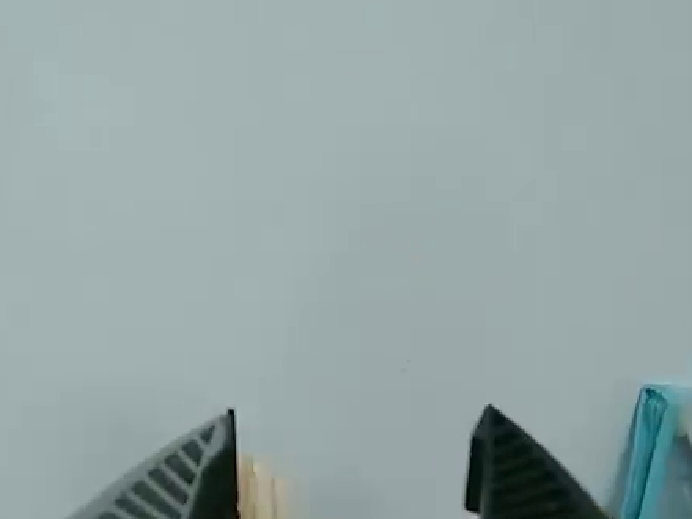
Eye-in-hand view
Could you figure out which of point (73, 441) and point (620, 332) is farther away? point (620, 332)
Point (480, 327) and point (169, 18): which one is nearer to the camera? point (169, 18)
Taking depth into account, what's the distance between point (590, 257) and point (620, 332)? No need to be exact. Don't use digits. six centimetres
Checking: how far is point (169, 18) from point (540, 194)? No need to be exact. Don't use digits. twenty-one centimetres
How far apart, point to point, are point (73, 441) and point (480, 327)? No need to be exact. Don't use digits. twenty-four centimetres
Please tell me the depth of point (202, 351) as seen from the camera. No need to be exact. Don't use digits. thirty-seven centimetres
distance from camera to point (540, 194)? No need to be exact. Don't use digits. forty centimetres
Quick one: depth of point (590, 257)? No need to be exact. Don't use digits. forty-two centimetres
